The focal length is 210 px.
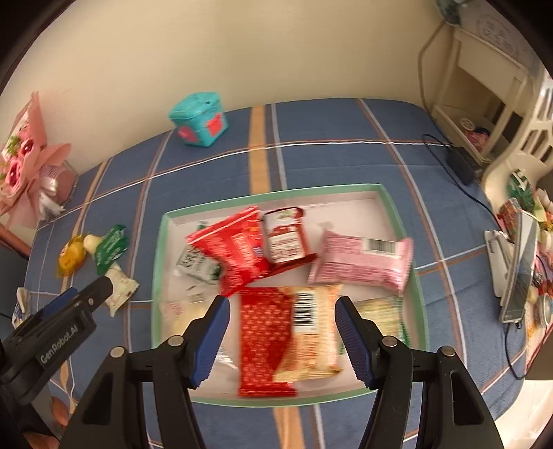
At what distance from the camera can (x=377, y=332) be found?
0.08m

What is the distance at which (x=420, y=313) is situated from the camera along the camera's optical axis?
0.18 m

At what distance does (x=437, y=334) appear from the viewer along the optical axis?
18.7cm

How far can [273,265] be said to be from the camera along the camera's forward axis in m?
0.22

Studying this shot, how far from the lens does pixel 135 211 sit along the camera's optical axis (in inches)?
11.90

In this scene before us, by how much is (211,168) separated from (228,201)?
0.10 meters

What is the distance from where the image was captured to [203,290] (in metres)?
0.22

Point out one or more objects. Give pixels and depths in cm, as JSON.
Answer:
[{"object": "pink packet", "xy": [359, 262], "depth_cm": 19.8}, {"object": "green-rimmed tray", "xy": [394, 214], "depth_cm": 22.8}, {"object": "patterned red packet", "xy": [264, 341], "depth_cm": 19.9}]

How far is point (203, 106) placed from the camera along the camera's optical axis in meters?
0.28

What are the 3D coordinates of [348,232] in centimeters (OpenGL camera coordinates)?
(8.3, 1.3, -25.1)

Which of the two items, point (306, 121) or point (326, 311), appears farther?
point (306, 121)

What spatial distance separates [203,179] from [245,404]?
307 mm

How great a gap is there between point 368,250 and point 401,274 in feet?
0.14

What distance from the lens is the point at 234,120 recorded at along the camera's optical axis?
0.37 m

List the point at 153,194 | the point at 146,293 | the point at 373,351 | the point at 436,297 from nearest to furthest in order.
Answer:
the point at 373,351, the point at 436,297, the point at 146,293, the point at 153,194

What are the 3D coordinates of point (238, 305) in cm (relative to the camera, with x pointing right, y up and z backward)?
(-4.7, -6.9, -22.6)

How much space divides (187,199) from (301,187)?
17.1cm

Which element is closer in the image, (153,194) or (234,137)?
(153,194)
